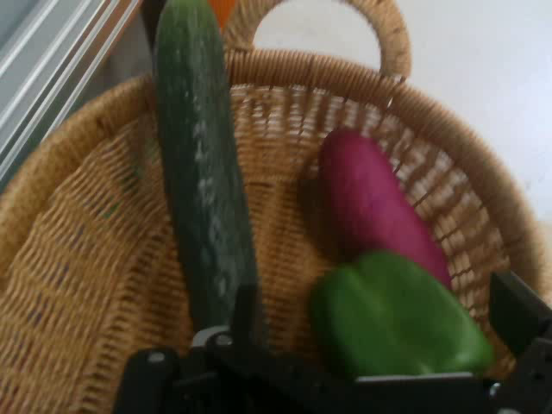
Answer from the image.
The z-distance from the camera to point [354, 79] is 30 cm.
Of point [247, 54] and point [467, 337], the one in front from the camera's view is point [467, 337].
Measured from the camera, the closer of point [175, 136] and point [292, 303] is point [175, 136].
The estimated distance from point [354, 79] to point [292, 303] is 13 cm.
